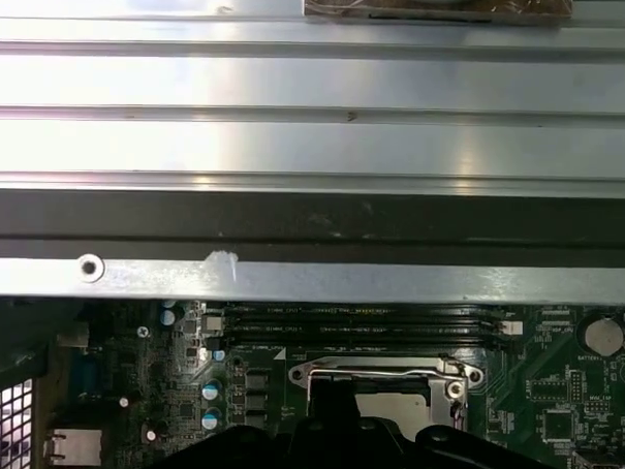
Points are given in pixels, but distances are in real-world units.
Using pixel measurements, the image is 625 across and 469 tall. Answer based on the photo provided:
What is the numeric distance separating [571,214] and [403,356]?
0.526ft

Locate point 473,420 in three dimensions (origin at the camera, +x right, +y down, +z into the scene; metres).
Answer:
(0.085, 0.099, 0.216)

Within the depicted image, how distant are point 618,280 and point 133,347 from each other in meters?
0.213

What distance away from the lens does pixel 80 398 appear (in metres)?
0.205

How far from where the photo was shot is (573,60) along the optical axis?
9.94 inches

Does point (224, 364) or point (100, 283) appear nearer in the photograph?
point (100, 283)

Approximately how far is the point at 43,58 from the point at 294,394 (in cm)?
24.7

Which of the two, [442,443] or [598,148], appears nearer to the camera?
[442,443]

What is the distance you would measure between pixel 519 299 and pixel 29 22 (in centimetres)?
30.4

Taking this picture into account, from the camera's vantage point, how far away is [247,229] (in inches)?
2.73

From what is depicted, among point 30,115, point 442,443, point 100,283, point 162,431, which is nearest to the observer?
point 100,283

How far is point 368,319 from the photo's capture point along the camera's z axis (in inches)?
8.53

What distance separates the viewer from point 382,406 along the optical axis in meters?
0.208

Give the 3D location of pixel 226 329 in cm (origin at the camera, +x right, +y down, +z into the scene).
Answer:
(-4.4, 4.8, 20.7)

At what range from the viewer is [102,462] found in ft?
0.610

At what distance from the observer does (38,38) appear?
0.802 ft

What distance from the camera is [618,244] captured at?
7.1 centimetres

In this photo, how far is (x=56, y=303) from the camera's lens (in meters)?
0.148

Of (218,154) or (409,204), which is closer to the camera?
(409,204)

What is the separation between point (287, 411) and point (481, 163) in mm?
182

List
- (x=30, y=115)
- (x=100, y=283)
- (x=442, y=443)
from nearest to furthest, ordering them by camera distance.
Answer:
(x=100, y=283), (x=442, y=443), (x=30, y=115)

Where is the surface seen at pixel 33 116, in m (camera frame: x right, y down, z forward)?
(-0.169, -0.072, 0.243)

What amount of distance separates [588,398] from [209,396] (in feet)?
0.657
